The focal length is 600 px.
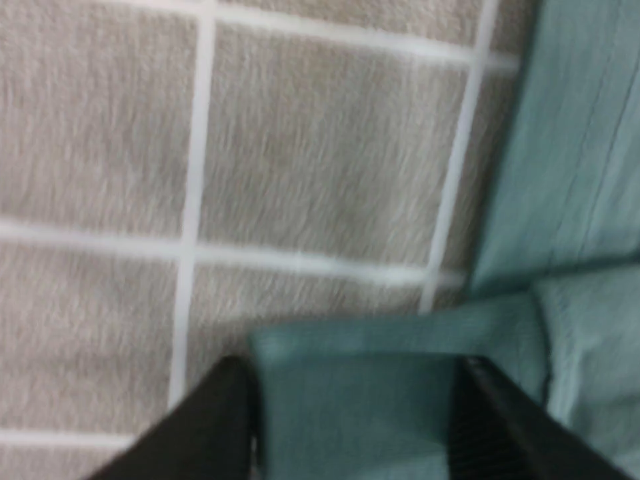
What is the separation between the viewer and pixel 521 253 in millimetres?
119

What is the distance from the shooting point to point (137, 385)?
4.77 inches

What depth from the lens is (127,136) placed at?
0.109m

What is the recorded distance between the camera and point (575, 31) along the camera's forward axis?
11.3 cm

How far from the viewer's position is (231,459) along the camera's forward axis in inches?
3.94

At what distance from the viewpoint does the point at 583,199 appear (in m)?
0.119

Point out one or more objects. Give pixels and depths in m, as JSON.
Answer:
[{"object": "grey-brown covering", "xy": [46, 121], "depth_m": 0.107}]

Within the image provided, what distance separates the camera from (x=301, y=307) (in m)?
0.121

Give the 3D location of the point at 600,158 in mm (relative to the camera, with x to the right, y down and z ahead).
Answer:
(55, -16, 117)

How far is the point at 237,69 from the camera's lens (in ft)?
0.354

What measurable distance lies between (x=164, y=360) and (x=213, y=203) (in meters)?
0.033

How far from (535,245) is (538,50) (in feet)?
0.123

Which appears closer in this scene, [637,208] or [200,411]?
[200,411]

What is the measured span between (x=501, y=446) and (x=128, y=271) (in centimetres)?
7.3

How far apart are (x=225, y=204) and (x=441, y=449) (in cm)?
6.2

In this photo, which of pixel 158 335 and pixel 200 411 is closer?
pixel 200 411

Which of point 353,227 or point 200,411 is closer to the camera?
point 200,411

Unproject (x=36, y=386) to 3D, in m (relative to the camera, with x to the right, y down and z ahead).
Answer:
(-0.055, 0.028, 0.119)
